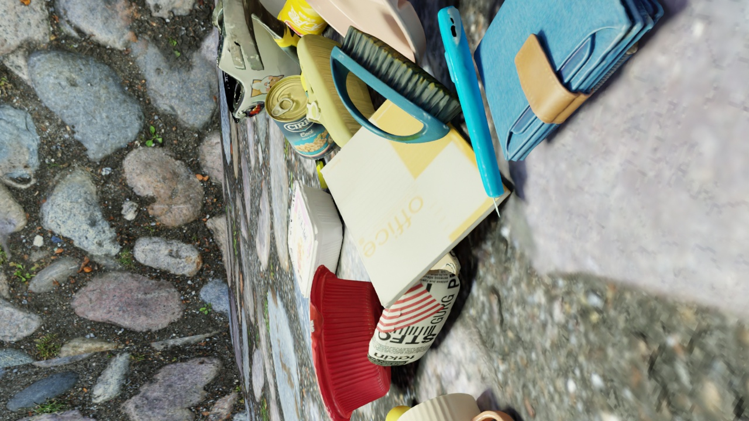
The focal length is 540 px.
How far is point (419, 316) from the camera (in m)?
0.502
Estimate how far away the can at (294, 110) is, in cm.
77.5
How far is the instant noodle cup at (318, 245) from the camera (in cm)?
89.9
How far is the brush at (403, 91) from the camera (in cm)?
49.2
